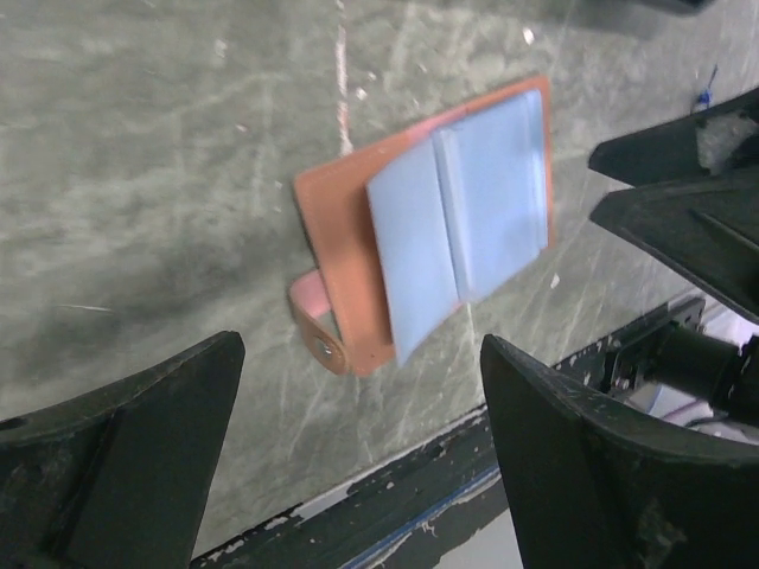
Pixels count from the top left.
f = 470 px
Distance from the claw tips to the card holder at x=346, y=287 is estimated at 6 centimeters.
